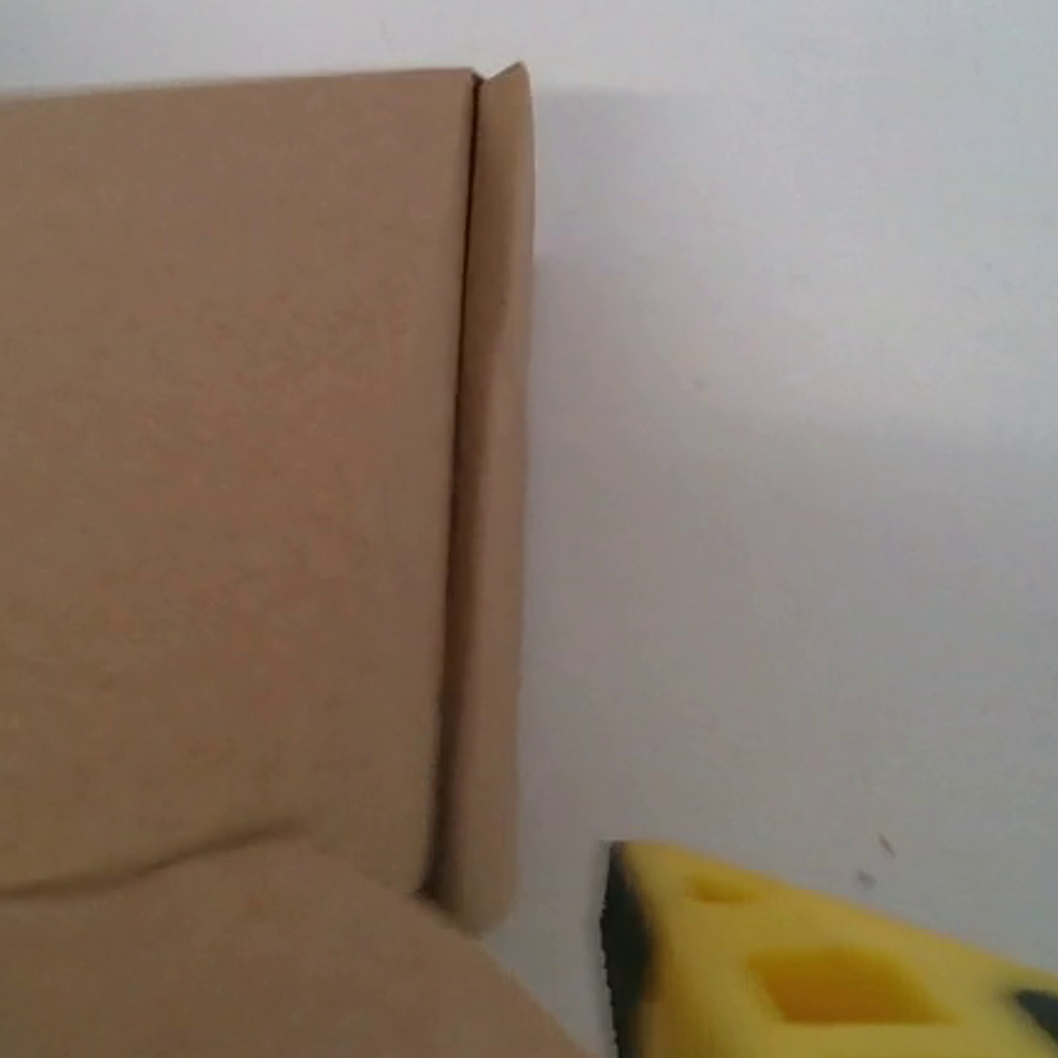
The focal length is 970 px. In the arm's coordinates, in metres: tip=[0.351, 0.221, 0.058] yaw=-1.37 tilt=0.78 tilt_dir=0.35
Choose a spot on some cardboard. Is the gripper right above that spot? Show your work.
Cardboard: pixel (80, 432)
Where the gripper would land: (486, 884)
Offset right in the image ≈ -0.057 m
Offset up in the image ≈ 0.063 m
Image right, in the arm's axes = (cos(yaw), sin(yaw)) = (cos(-1.37), sin(-1.37)) = (0.199, -0.980)
Image up, in the arm's axes = (-sin(yaw), cos(yaw)) = (0.980, 0.199)
Move = offset right × image right + offset up × image up = -0.057 × (0.199, -0.980) + 0.063 × (0.980, 0.199) = (0.050, 0.068) m
Goal = tip + move = (0.351, 0.221) + (0.050, 0.068) = (0.401, 0.289) m
Length of the move = √(0.050² + 0.068²) = 0.084 m
Lined up (within 0.02 m)? 0.084 ≥ 0.02, so no
